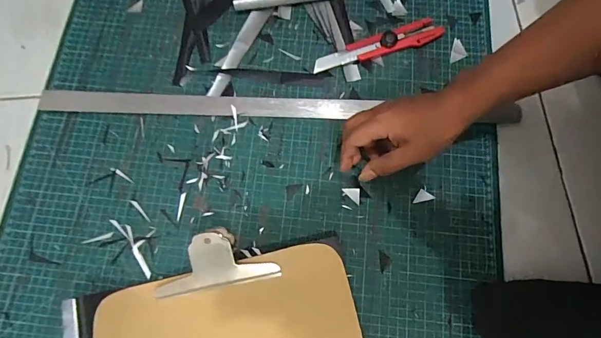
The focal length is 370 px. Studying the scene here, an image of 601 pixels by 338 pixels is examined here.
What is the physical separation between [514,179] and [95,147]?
0.545 meters

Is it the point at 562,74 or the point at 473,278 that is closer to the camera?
the point at 562,74

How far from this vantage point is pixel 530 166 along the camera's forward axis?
46.9 cm

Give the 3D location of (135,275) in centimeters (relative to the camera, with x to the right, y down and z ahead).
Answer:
(-19.3, 12.5, 43.0)

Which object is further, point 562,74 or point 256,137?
point 256,137

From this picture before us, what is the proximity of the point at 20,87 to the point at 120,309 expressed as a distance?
0.347m

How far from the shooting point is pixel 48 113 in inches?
19.26

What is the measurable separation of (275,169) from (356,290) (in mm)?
175

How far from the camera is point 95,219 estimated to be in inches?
17.70

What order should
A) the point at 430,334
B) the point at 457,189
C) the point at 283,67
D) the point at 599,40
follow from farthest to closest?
1. the point at 283,67
2. the point at 457,189
3. the point at 430,334
4. the point at 599,40

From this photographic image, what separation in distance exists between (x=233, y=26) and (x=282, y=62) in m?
0.090

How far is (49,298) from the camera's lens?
42.4 cm

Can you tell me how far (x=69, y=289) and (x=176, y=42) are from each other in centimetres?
34.6

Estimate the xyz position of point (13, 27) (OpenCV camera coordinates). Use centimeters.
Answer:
(-41.9, -20.7, 53.8)

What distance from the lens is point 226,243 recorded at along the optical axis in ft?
1.341

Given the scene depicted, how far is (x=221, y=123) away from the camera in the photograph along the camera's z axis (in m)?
0.483

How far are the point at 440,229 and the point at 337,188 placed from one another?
0.133 m

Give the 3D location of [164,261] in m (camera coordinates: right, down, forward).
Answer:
(-0.160, 0.109, 0.435)

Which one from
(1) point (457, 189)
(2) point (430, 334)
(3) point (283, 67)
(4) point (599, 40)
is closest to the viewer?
(4) point (599, 40)

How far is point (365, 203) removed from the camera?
45.3cm

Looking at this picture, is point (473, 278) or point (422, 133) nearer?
point (422, 133)

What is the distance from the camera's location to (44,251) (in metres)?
0.440

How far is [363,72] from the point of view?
0.500 metres
